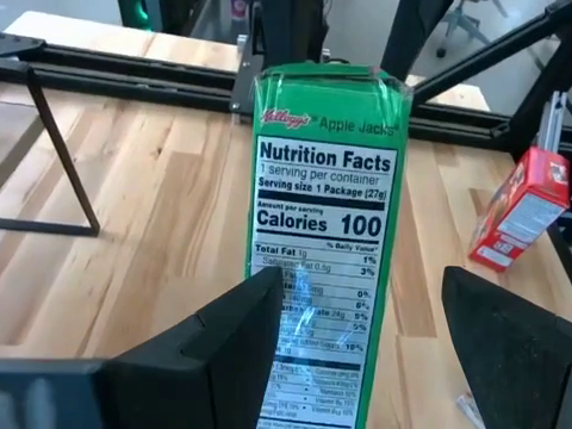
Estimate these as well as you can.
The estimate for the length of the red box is 138 millimeters.
